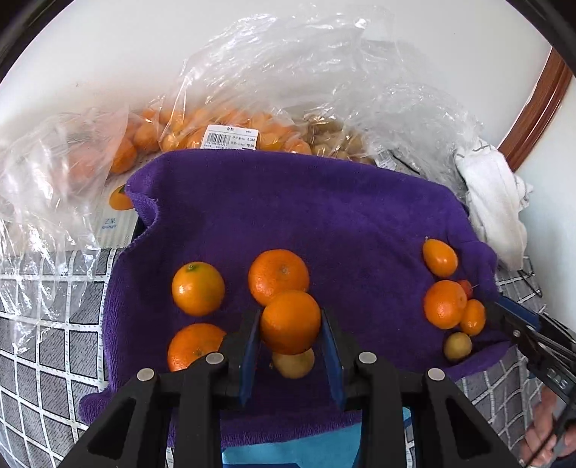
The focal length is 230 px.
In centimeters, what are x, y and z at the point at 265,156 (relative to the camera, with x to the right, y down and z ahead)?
(-1.9, -6.8, 19.7)

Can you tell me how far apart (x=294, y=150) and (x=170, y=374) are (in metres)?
0.223

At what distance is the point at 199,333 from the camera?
0.357 ft

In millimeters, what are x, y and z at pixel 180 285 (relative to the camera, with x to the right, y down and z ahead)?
(-62, 28, 120)

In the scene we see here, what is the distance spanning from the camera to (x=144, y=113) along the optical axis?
0.701 ft

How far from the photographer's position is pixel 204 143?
214mm

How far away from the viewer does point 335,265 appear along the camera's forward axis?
18.2 centimetres

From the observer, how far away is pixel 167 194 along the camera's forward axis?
16.5 centimetres

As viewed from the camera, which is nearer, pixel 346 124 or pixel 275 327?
pixel 275 327

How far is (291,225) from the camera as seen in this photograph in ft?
0.644

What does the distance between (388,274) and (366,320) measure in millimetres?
49

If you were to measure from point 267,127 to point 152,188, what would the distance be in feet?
0.435

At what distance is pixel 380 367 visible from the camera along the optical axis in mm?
66

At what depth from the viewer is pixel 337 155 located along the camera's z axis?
24.0cm

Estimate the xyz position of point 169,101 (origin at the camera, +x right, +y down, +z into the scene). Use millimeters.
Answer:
(-129, -149, 203)

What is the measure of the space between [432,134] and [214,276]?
0.357m

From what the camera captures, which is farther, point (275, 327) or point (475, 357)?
point (475, 357)

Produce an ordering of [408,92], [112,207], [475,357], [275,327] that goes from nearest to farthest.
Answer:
[275,327] → [475,357] → [112,207] → [408,92]

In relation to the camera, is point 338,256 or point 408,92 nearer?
point 338,256

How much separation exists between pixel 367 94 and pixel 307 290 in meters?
0.258

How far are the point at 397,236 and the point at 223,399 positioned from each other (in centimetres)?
21.1

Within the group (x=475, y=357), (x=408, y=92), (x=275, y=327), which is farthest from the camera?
(x=408, y=92)

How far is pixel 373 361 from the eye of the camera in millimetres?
69
